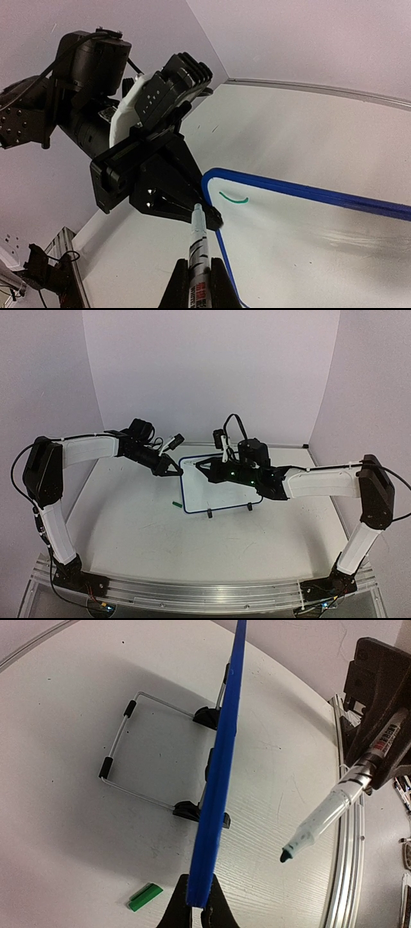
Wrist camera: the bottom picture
finger-to-green marker cap @ 144,896 gap (cm):
15.8
